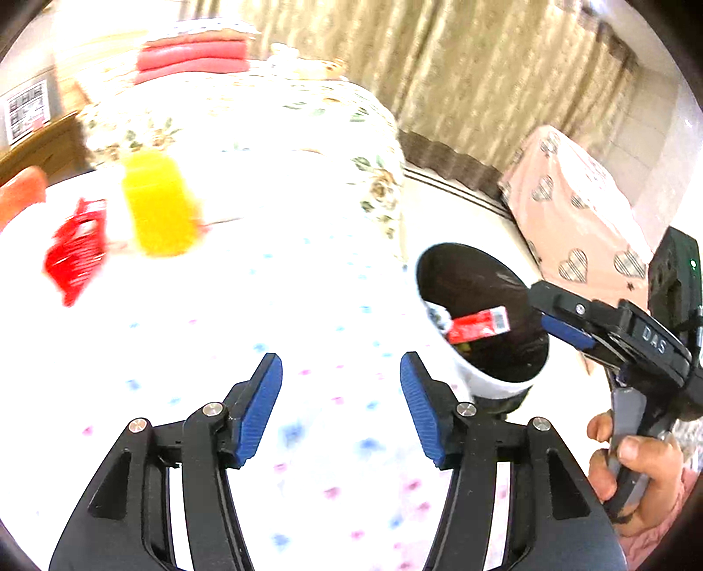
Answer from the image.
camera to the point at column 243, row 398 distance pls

3.2in.

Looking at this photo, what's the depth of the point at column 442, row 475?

The point at column 442, row 475 sits about 4.8in away.

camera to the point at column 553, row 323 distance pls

I'd estimate 7.4in.

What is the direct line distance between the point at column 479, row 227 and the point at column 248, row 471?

About 66.4in, straight-line.

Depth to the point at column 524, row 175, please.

Approximately 58.3in.

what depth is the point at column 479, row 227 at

Looks like 57.5in.

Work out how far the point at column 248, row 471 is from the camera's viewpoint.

Somewhere near 4.2in.

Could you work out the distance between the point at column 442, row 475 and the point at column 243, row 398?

4.8in

